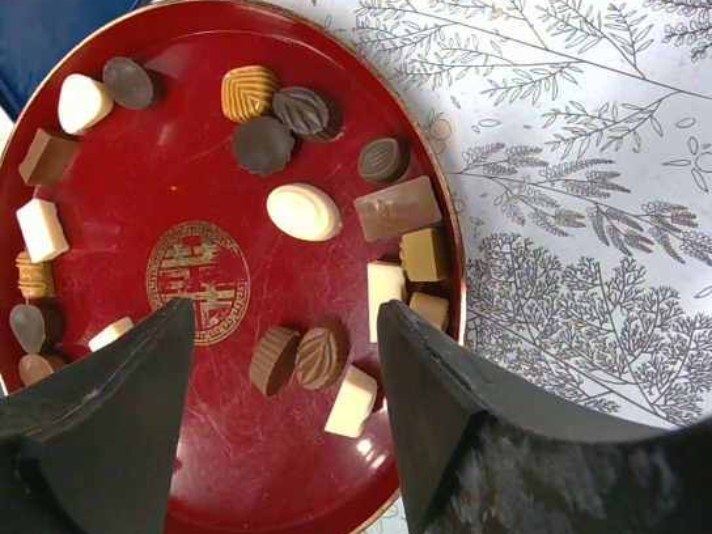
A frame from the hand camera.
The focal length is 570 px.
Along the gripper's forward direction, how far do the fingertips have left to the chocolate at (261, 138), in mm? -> about 136 mm
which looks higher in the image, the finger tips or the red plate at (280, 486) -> the finger tips
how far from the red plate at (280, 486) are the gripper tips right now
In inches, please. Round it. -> about 7 in
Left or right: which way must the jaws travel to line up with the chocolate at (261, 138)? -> left
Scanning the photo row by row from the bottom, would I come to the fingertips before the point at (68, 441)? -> no
